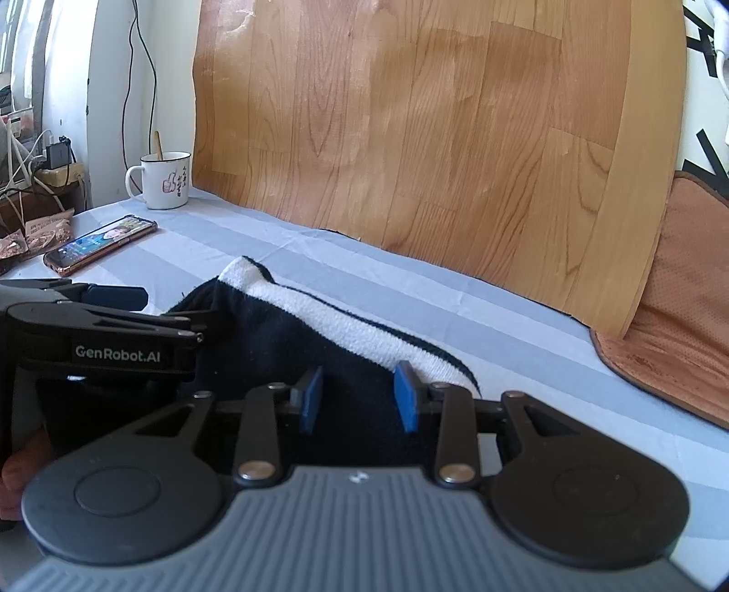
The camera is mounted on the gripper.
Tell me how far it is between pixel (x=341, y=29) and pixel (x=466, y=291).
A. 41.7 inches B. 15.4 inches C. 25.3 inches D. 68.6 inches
B. 15.4 inches
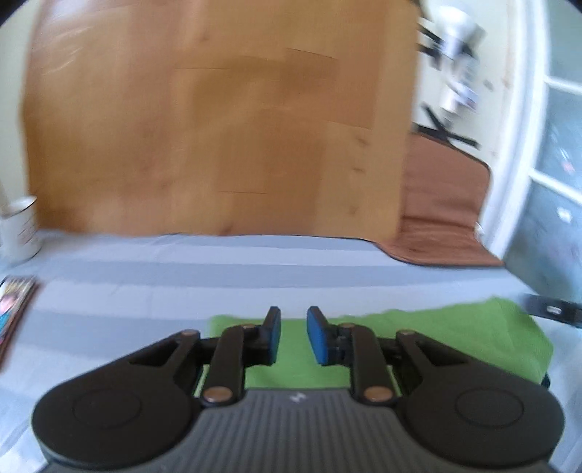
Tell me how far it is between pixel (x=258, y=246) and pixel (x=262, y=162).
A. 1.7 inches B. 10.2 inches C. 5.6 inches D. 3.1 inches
C. 5.6 inches
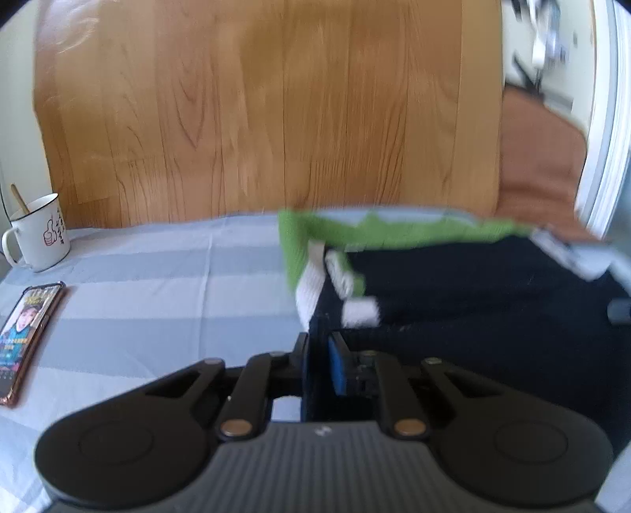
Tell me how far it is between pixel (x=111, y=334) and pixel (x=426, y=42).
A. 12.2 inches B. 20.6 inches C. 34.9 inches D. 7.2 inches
B. 20.6 inches
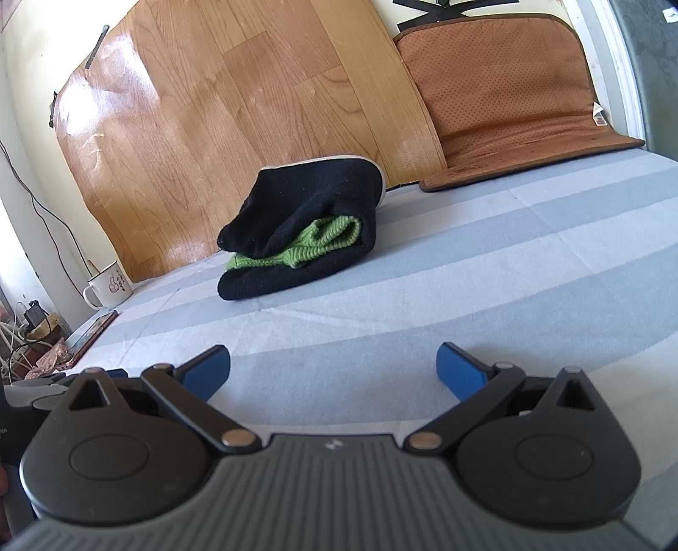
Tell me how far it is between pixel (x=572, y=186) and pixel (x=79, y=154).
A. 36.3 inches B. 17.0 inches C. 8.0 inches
A. 36.3 inches
